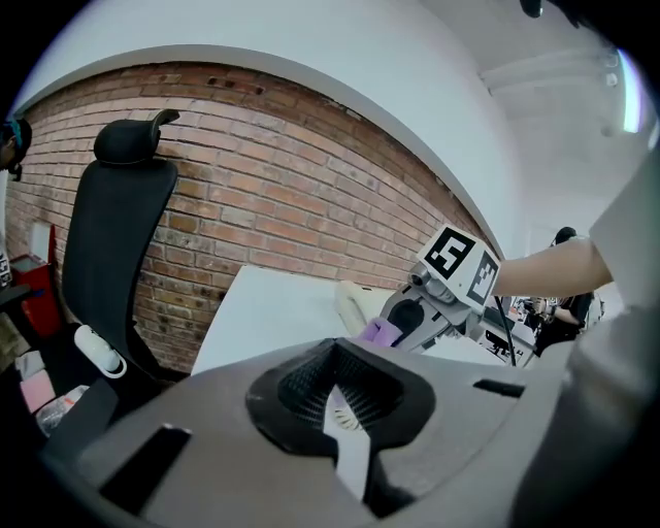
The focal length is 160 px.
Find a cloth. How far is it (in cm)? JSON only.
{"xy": [380, 331], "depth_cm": 17.2}
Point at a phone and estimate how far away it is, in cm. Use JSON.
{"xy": [353, 302], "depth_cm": 34.4}
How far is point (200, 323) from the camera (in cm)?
50.2
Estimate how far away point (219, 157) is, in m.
0.386
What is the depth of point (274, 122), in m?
0.412
